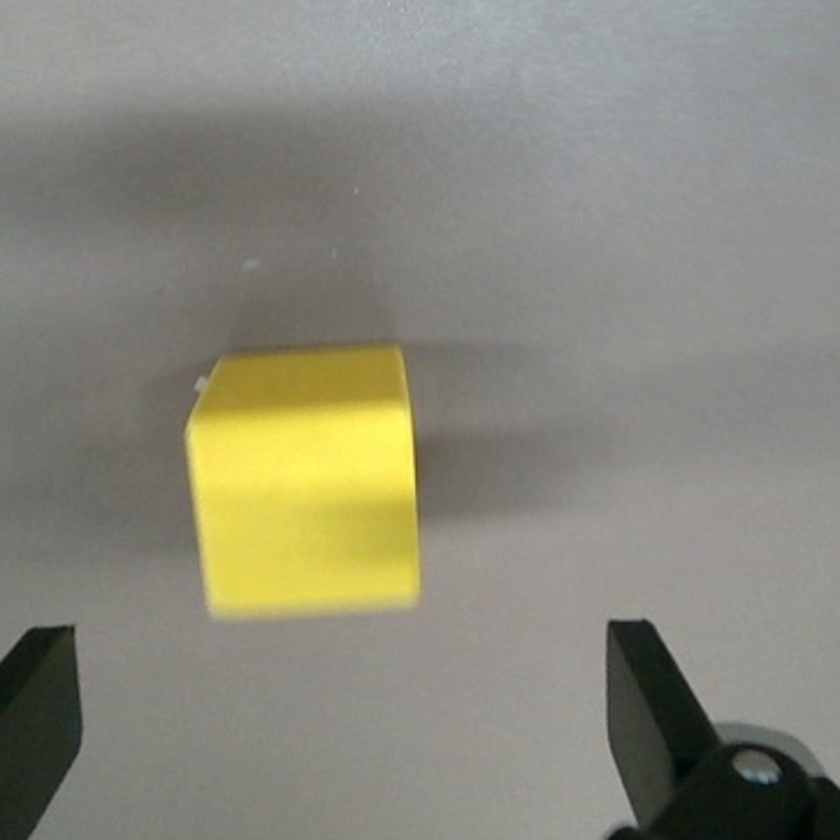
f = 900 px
Getting the TCP in line with the yellow block takes 0.013 metres to the left and 0.027 metres up.
Moving straight along its axis, the tool tip reaches the level of the yellow block after 0.044 metres.
